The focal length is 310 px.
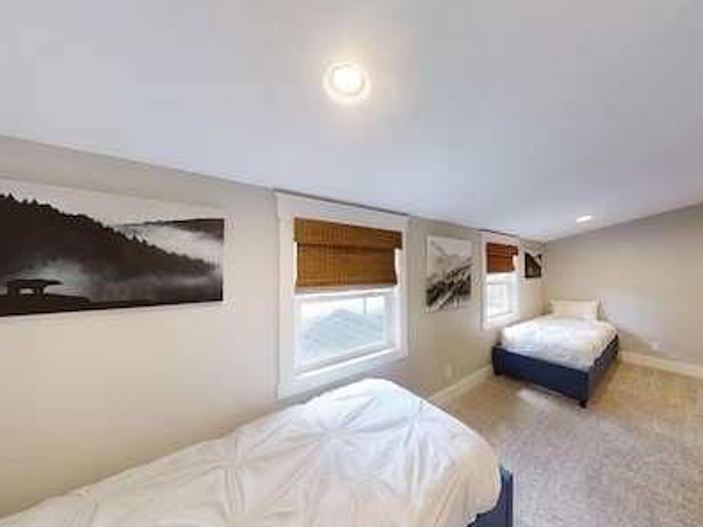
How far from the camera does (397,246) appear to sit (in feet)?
8.71

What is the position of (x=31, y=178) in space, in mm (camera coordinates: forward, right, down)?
(1535, -1227, -342)

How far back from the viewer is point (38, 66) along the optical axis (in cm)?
117

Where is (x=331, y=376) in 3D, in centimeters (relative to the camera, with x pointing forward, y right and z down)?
(229, -6, 82)

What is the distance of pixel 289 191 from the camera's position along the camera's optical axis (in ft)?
6.96

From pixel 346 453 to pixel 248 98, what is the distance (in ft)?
5.14

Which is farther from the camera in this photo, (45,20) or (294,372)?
(294,372)

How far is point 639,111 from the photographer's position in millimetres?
1269

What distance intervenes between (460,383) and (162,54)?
11.1ft

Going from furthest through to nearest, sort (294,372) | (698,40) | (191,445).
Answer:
(294,372) > (191,445) > (698,40)

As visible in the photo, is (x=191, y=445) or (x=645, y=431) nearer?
(x=191, y=445)

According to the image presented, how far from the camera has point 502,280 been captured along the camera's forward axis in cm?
395

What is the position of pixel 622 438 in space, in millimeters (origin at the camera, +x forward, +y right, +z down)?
(2122, 2288, 1459)

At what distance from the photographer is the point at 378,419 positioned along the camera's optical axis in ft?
5.52

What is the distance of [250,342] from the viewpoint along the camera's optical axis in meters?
2.02

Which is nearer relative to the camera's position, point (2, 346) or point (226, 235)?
point (2, 346)

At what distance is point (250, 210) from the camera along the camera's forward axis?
2011 mm

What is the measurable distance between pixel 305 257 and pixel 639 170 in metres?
2.62

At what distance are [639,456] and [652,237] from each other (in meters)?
3.06

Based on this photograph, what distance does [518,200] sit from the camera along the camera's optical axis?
2510 mm

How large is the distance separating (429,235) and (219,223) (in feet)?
6.03

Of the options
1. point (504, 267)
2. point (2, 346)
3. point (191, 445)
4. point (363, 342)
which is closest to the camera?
point (2, 346)

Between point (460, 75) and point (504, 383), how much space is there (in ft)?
11.0
